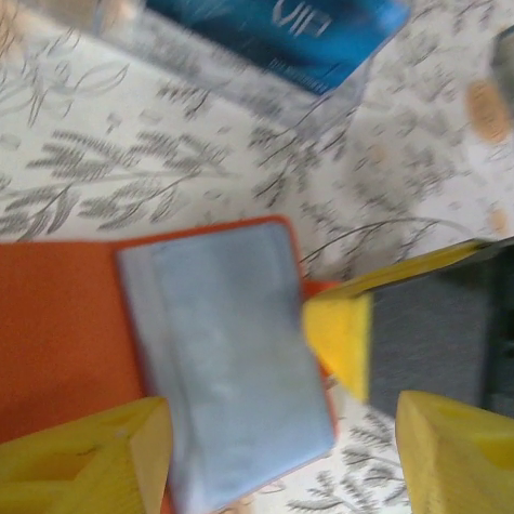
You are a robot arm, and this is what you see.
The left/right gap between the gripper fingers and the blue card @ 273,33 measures 3 millimetres to the left.
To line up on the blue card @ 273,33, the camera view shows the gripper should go up.
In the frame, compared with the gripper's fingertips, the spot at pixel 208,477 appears lower.
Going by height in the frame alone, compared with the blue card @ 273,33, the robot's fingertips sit lower.
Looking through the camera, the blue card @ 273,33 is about 162 millimetres away.
